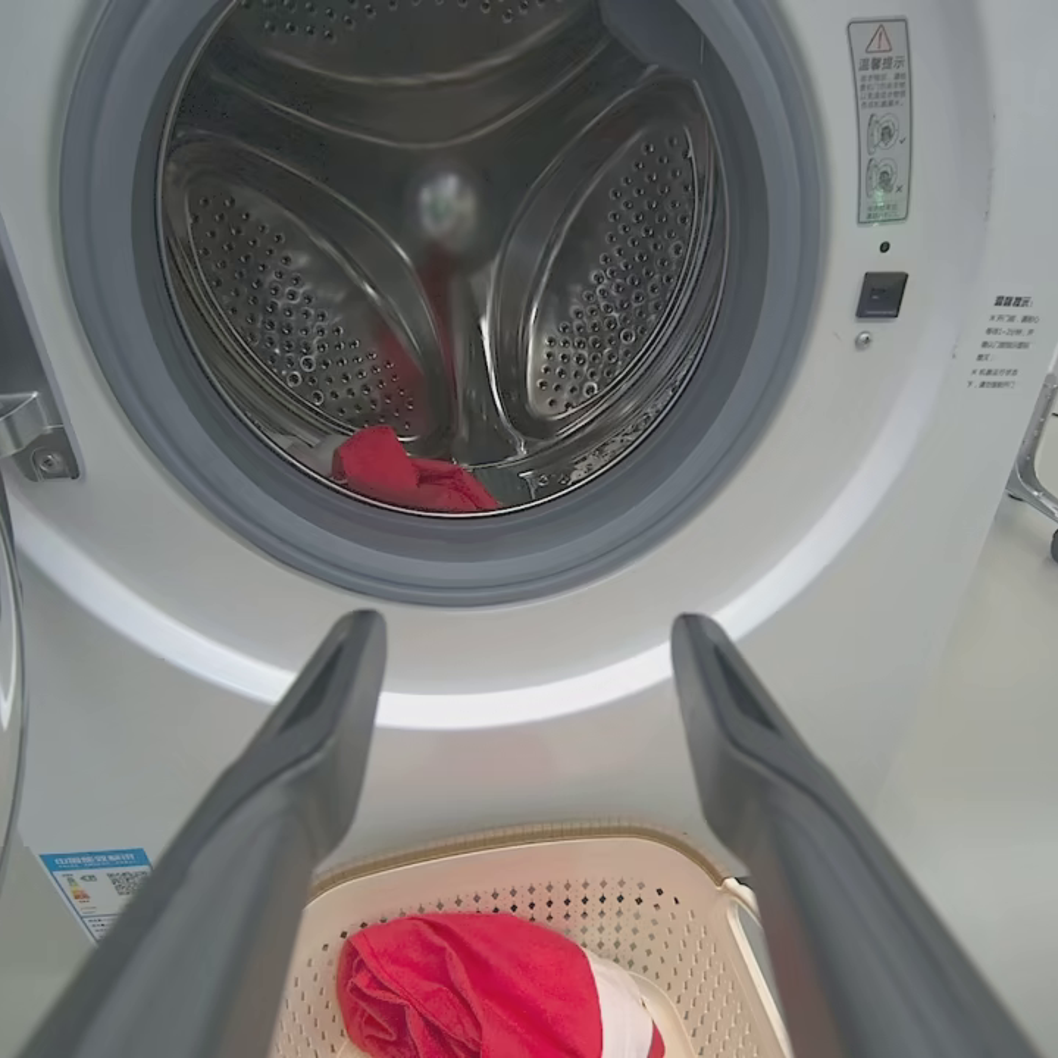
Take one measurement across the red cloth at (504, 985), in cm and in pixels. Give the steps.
Real size ≈ 15.2 cm
Edges: (338, 985), (595, 985)
Size in the image = 595 − 338 = 257 px
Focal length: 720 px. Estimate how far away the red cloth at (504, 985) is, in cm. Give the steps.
Depth = focal length × real size ÷ size in the image = 720 × 15.2 ÷ 257 = 42.6 cm
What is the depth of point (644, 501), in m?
0.37
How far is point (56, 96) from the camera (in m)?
0.25
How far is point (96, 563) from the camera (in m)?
0.35
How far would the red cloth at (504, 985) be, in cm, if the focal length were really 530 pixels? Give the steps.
Depth = focal length × real size ÷ size in the image = 530 × 15.2 ÷ 257 = 31.3 cm
